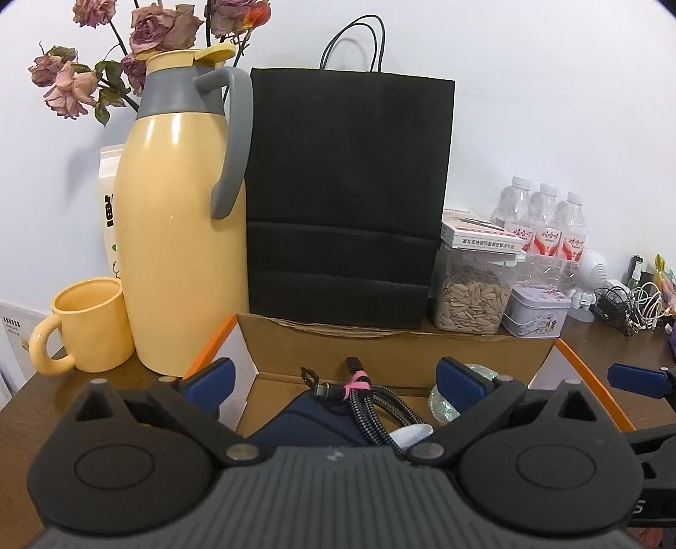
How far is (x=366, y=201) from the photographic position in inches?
14.56

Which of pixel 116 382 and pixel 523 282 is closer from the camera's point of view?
pixel 116 382

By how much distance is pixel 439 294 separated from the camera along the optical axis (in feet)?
1.361

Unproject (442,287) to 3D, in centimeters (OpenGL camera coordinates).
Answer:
(14.2, -0.7, -40.5)

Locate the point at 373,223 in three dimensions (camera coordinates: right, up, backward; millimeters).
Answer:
(45, 71, -378)

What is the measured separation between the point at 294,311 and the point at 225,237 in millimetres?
180

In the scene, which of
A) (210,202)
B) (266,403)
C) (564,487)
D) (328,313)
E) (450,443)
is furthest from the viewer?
(328,313)

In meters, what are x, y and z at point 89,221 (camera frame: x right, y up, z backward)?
(-0.503, 0.123, -0.492)

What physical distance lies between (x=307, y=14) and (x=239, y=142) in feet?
1.165

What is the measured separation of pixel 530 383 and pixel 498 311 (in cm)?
12.8

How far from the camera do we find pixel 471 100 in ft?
1.344

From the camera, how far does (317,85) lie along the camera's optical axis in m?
0.327

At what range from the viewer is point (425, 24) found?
0.363 metres

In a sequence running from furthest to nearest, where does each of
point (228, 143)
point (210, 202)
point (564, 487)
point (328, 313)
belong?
point (328, 313), point (210, 202), point (228, 143), point (564, 487)

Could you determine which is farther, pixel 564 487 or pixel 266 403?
pixel 266 403

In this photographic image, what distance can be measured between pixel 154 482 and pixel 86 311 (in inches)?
11.39

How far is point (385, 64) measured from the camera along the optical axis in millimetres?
397

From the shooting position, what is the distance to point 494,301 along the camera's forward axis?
39.0 centimetres

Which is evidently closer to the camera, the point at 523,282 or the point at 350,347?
the point at 350,347

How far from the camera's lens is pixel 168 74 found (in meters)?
0.204

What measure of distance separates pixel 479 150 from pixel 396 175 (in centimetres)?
20.1

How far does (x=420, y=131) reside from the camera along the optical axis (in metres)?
0.330

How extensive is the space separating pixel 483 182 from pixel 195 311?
0.459 metres
